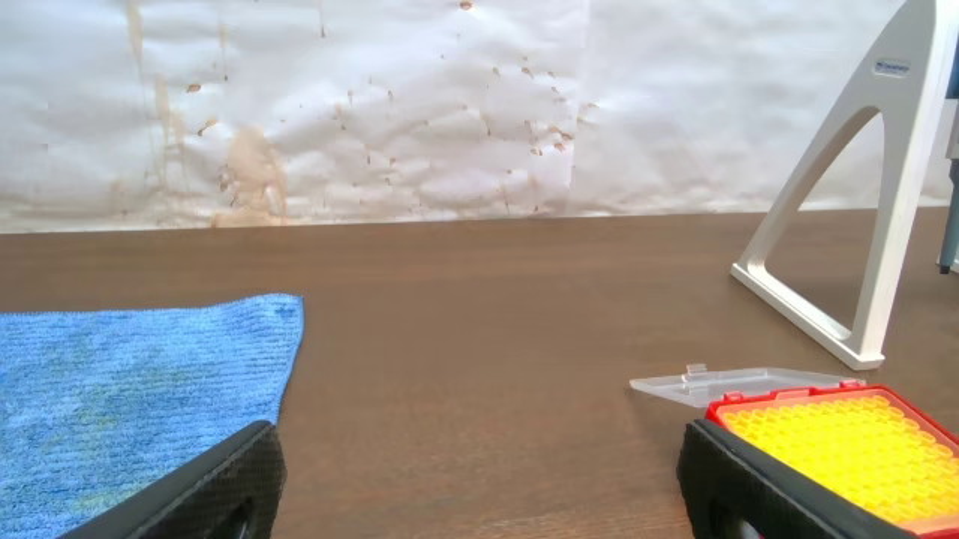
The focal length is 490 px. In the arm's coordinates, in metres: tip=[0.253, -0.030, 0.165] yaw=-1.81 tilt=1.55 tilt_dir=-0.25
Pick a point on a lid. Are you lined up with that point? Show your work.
Lid: pixel (694, 388)
Where the gripper would land if lowered vertically: below the picture
Error right in the picture: about 0.169 m
Error up in the picture: about 0.223 m
Picture right, in the arm's axes = (cos(yaw), sin(yaw)) = (cos(-1.81), sin(-1.81)) = (-0.237, -0.972)
Picture up, in the arm's axes = (-sin(yaw), cos(yaw)) = (0.972, -0.237)
Move = error right * picture right + error up * picture up = 0.169 * (-0.237, -0.972) + 0.223 * (0.972, -0.237) = (0.177, -0.217) m
Goal = tip + move = (0.253, -0.030) + (0.177, -0.217) = (0.430, -0.247) m
Length of the move = sqrt(0.177^2 + (-0.217)^2) = 0.280 m
Lined up (within 0.02 m)? 0.280 >= 0.02, so no
